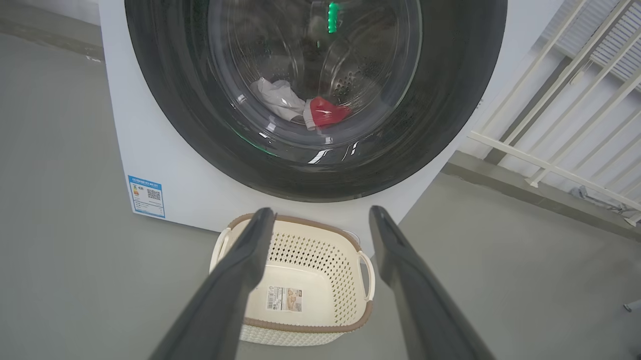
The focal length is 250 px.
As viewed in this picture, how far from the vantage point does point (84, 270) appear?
464 mm

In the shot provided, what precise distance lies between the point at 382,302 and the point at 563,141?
5.196 feet

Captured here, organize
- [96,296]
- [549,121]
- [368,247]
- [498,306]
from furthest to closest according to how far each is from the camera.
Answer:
[549,121]
[498,306]
[368,247]
[96,296]

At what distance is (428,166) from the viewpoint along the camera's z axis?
1.536 ft

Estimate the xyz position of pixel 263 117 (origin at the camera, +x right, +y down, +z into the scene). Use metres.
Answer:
(-0.109, -0.143, 0.465)

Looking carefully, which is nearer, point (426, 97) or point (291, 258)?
point (426, 97)

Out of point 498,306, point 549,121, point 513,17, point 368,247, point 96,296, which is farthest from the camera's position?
point 549,121

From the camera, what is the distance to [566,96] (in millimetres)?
1256

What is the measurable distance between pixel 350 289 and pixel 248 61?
511 millimetres

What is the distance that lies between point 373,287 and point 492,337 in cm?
52.7

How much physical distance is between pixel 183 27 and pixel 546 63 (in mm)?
1653

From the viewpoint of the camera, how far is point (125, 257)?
514 mm

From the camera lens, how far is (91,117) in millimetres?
752

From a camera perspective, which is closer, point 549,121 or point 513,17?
point 513,17

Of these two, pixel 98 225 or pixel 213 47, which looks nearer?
pixel 213 47

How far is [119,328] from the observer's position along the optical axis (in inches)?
16.69

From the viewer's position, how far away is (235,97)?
17.04 inches

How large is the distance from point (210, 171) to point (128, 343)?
1.124ft

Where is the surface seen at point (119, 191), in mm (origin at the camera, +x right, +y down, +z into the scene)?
(-517, -4, 617)

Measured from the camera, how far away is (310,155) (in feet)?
1.573

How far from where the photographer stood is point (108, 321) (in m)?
0.424

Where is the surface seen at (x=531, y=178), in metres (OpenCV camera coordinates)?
(1.365, -0.091, 1.552)

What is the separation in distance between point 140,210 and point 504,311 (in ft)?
3.861
